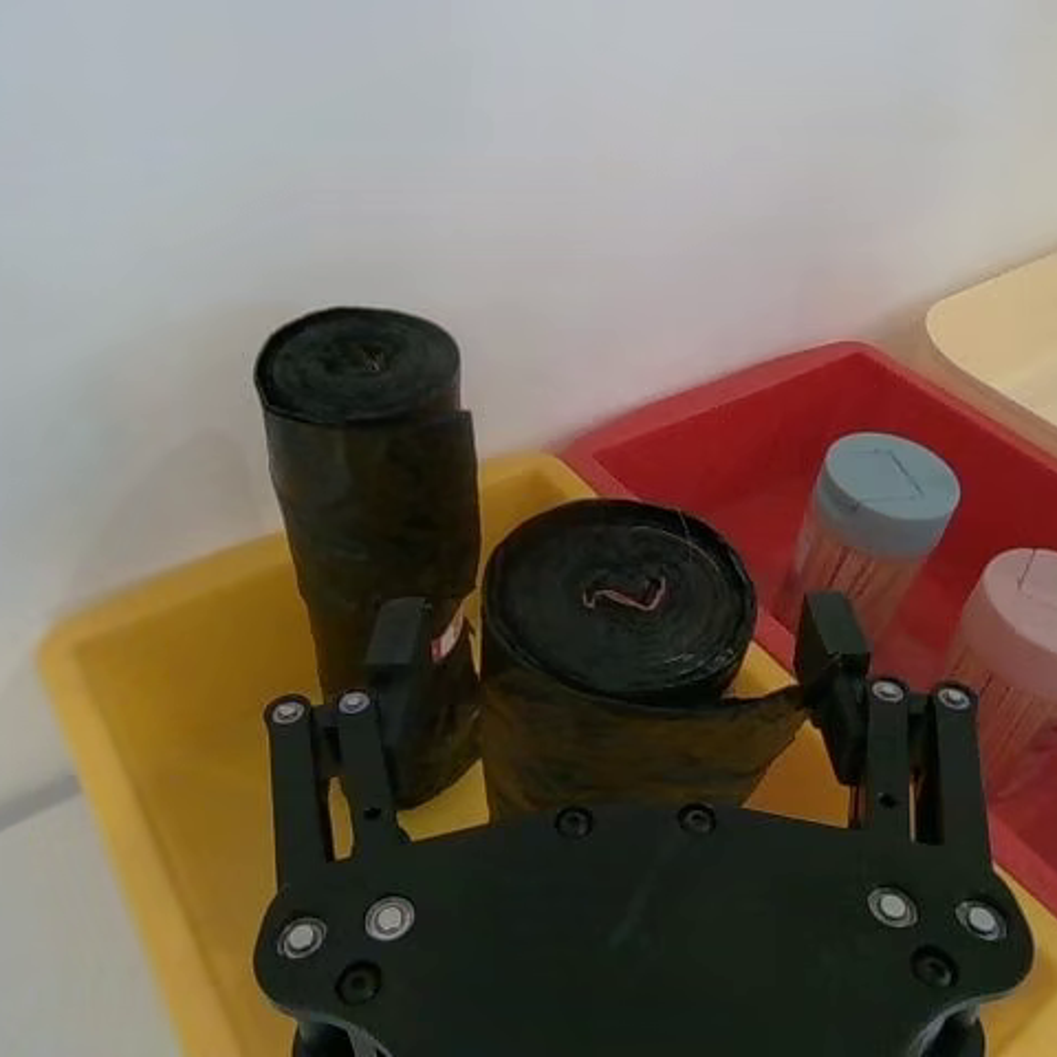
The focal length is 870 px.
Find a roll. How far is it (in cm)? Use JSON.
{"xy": [615, 600], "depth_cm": 14.6}
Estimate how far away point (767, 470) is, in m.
0.414
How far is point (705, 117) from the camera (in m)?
0.292
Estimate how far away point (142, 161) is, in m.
0.199
